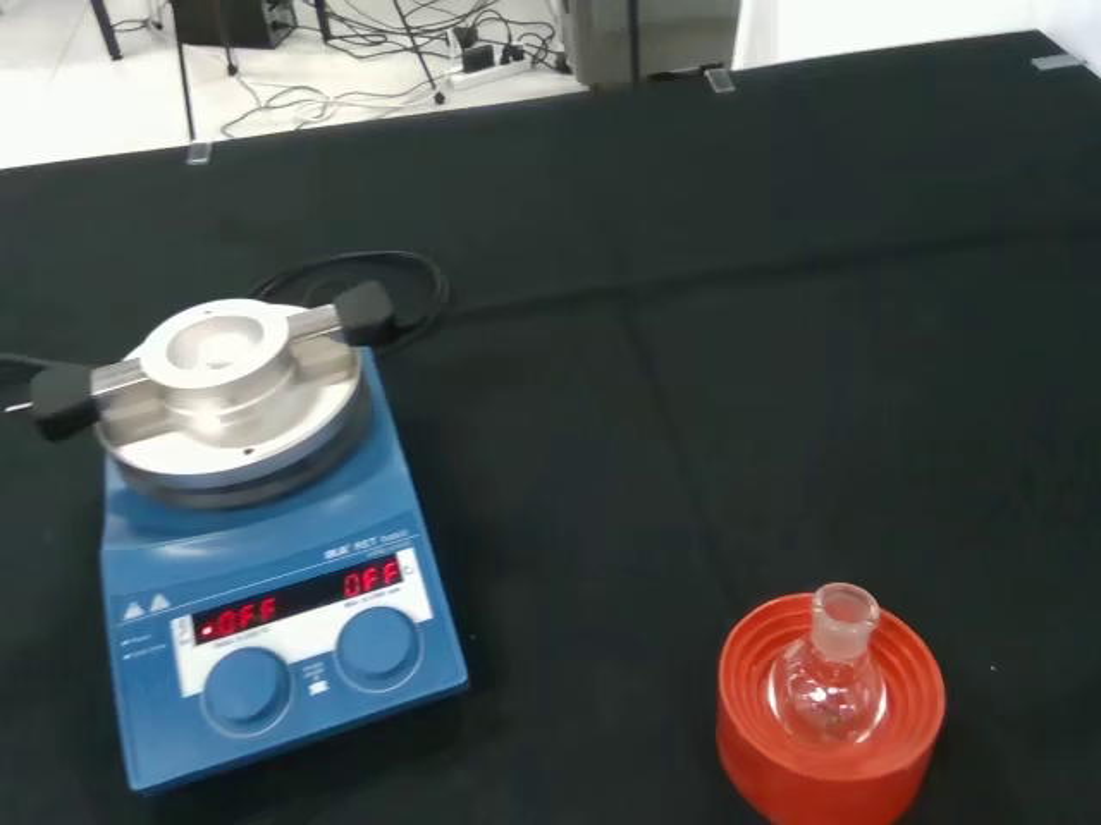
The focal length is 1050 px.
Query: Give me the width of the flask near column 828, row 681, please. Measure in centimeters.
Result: 4.2 cm
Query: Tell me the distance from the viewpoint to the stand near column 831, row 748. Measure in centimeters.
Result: Somewhere near 45.2 cm.
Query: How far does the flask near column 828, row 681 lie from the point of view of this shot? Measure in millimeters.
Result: That's 448 mm.
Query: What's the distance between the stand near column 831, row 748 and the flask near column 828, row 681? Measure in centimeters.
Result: 3.0 cm
